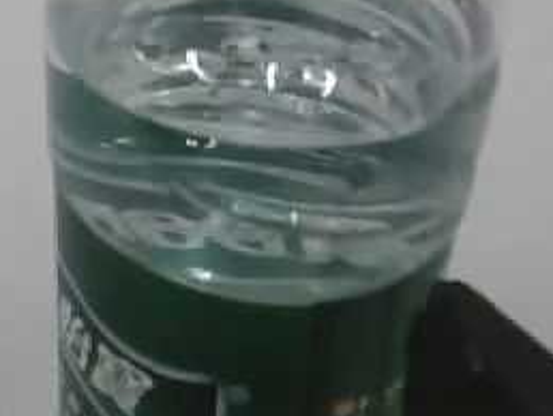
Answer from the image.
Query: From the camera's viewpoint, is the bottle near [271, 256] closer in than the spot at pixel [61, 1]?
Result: Yes
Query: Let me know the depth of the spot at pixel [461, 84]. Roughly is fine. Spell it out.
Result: Three hundred twenty-five millimetres
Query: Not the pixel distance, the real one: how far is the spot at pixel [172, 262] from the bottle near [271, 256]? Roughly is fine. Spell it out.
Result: Thirteen millimetres
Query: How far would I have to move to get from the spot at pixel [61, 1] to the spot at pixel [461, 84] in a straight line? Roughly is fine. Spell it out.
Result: One hundred thirty-two millimetres
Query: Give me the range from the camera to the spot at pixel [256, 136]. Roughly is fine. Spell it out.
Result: One hundred twenty-three millimetres
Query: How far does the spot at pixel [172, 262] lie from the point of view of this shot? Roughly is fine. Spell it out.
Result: One hundred thirty-two millimetres
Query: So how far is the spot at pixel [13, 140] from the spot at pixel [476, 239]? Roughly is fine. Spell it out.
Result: One hundred twenty-four millimetres
